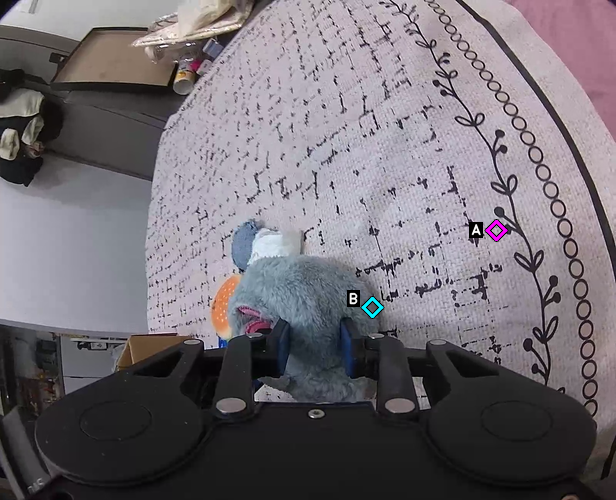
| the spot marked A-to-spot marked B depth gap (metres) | 0.028 |
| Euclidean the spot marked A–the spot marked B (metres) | 0.082 |
